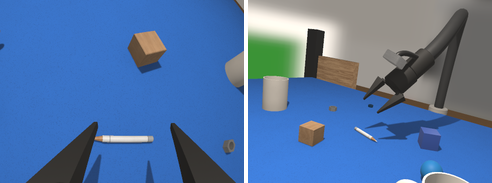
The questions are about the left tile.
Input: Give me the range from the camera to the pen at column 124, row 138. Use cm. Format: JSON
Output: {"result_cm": 19.6}
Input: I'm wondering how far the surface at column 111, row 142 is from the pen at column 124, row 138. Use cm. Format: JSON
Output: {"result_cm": 2.0}
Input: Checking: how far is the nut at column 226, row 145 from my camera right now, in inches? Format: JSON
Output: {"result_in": 8.9}
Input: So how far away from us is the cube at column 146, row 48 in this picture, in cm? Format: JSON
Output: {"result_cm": 21.6}
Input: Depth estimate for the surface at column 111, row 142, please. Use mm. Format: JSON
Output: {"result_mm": 200}
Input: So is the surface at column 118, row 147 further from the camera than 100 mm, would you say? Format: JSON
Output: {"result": true}
